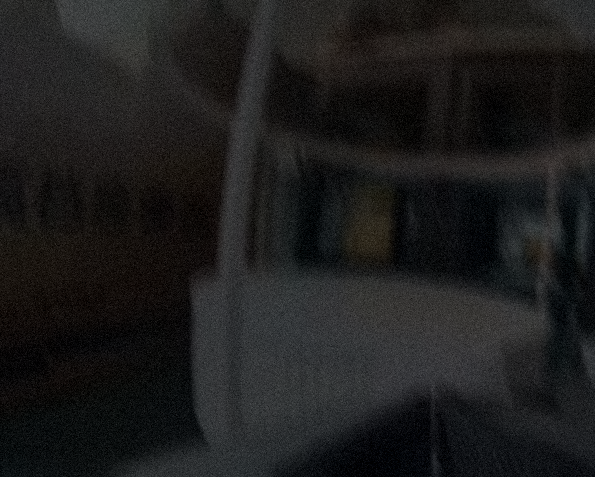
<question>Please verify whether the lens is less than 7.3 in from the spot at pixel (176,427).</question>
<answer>no</answer>
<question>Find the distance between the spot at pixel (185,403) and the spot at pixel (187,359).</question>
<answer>6.8 in</answer>
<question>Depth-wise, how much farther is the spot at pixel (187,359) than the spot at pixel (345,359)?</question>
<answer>16.7 in</answer>
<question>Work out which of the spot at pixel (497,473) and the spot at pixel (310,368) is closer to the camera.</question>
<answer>the spot at pixel (497,473)</answer>
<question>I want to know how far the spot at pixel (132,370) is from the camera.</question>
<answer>22.6 in</answer>
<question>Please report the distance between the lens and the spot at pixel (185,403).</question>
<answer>19.2 in</answer>
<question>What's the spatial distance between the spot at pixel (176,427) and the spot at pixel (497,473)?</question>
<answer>17.8 in</answer>
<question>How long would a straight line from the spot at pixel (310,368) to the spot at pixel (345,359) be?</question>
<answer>1.1 in</answer>
